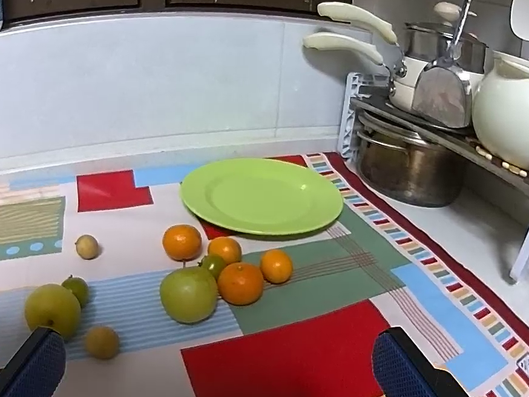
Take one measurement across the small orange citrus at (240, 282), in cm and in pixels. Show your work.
Physical size ≈ 3.9 cm
Opposite edges: (240, 262), (240, 305)
Size in the image = 305 - 262 = 43 px
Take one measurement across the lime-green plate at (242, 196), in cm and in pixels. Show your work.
Physical size ≈ 22.1 cm
Opposite edges: (180, 193), (342, 200)
Size in the image = √((342 - 180)² + (200 - 193)²) = 162 px
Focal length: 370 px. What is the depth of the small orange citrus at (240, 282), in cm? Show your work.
Depth = focal length · physical size / size in the image = 370 · 3.9 / 43 = 33.6 cm
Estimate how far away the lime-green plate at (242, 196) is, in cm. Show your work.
Depth = focal length · physical size / size in the image = 370 · 22.1 / 162 = 50.5 cm
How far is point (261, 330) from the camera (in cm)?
31.5
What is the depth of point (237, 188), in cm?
54.0
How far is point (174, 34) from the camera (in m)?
0.494
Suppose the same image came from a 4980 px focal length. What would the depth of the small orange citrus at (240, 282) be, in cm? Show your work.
Depth = focal length · physical size / size in the image = 4980 · 3.9 / 43 = 451.7 cm
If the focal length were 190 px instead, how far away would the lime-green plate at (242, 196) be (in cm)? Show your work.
Depth = focal length · physical size / size in the image = 190 · 22.1 / 162 = 25.9 cm
